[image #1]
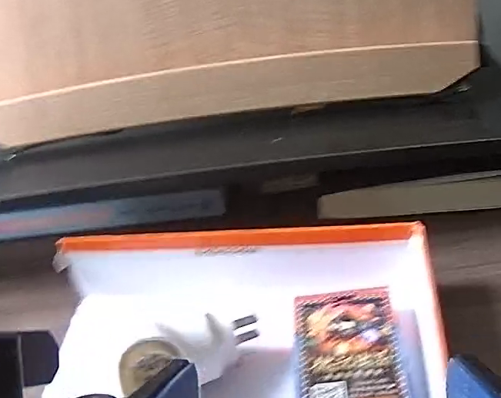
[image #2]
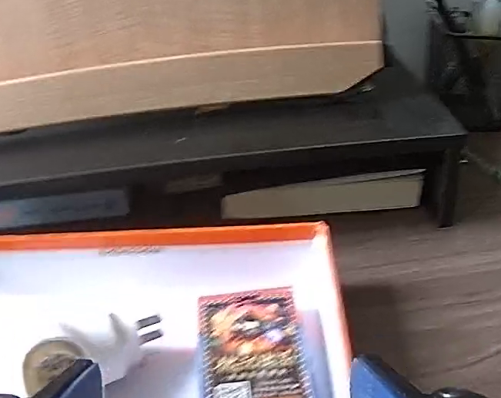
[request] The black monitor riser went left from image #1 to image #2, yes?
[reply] yes
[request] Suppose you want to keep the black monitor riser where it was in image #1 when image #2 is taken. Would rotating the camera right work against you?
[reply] yes
